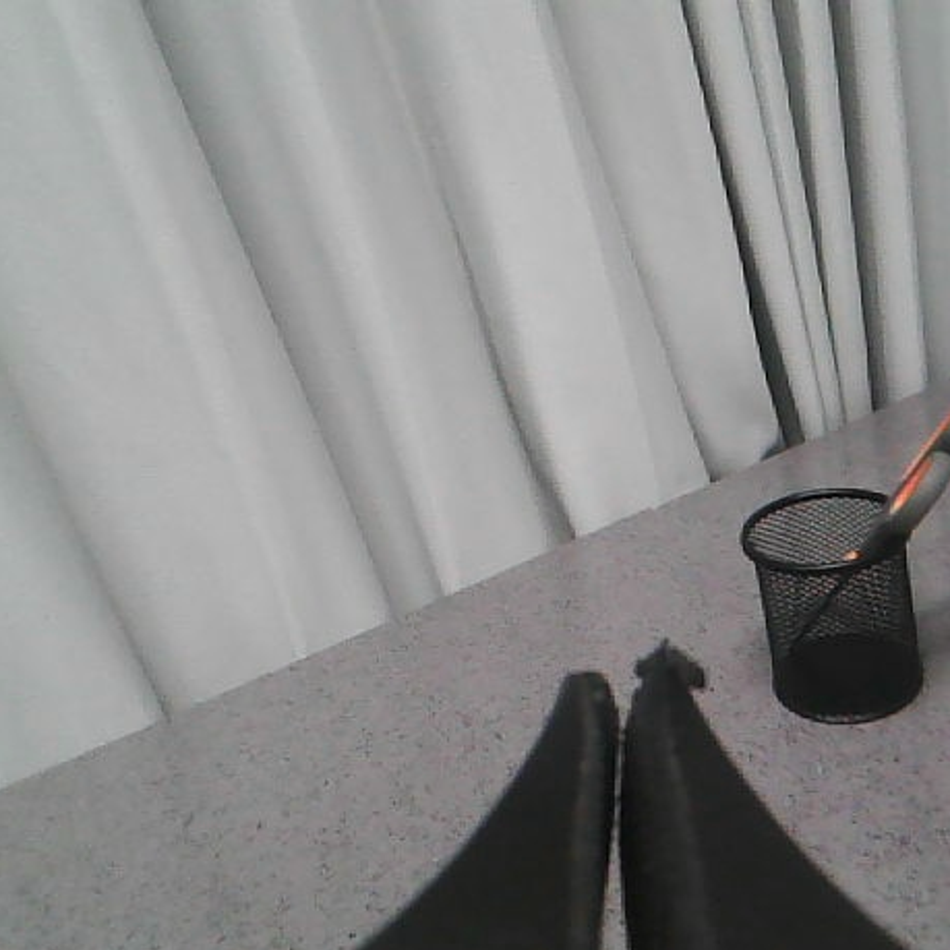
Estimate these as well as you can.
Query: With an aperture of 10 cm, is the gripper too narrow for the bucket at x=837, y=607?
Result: No
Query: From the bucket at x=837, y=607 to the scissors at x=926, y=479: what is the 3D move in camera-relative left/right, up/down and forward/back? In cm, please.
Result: right 3.6, then up 6.5, then back 2.7
